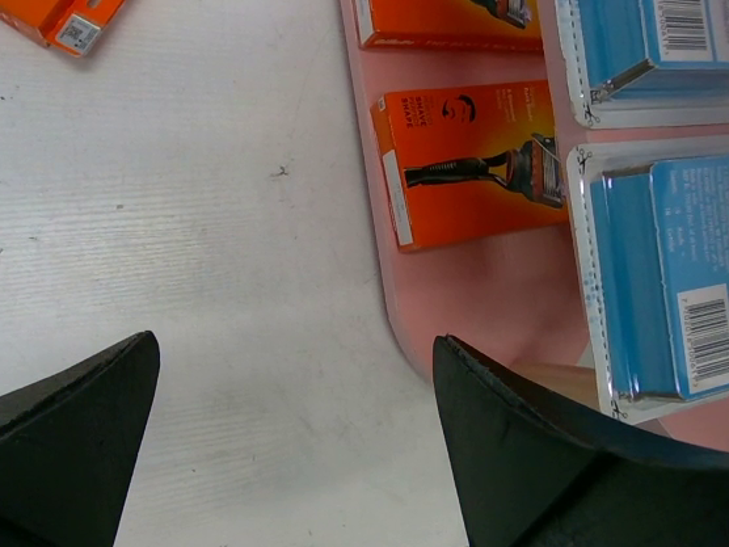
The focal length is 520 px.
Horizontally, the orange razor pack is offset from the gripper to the left.
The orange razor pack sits 29.1 centimetres from the camera.
